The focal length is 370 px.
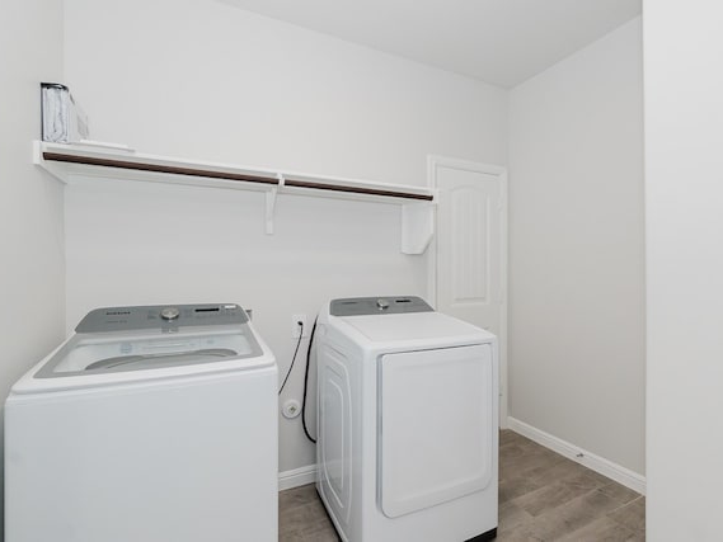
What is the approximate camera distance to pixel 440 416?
1.57m

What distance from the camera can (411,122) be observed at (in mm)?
2538

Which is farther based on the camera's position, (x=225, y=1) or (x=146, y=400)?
(x=225, y=1)

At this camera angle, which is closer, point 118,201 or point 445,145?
point 118,201

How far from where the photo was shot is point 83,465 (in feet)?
3.27

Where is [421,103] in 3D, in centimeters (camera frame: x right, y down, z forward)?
(42, -117, 257)

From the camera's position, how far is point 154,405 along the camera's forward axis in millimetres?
1065

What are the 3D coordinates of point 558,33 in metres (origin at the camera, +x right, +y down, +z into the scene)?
(1.20, -1.45, 2.23)

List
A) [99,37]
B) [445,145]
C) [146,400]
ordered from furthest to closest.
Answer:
[445,145] > [99,37] > [146,400]

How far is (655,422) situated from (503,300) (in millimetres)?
1680

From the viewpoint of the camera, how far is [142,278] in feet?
6.12

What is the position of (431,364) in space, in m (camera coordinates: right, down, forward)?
(0.30, 0.40, 1.56)

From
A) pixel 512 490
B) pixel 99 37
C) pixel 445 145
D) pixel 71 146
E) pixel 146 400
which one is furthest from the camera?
pixel 445 145

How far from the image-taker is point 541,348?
2.68 metres

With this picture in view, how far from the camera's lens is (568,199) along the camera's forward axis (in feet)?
8.12

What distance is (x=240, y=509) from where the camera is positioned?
1.15 metres

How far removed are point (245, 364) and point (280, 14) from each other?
1964mm

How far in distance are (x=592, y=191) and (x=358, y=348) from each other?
74.0 inches

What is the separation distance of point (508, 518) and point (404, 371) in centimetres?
109

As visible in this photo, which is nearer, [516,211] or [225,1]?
[225,1]

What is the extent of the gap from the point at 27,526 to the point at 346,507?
44.0 inches

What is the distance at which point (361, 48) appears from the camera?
237 centimetres

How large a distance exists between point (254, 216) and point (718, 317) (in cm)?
200
